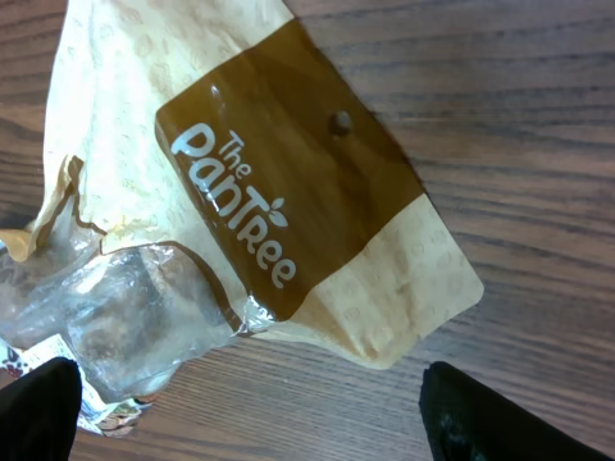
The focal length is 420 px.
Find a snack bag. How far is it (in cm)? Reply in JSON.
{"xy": [264, 209], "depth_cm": 13.0}
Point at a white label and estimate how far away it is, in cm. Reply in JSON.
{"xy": [50, 345], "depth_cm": 16.7}
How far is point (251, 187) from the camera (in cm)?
12.9
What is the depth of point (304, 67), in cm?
13.2
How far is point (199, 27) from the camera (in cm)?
13.2
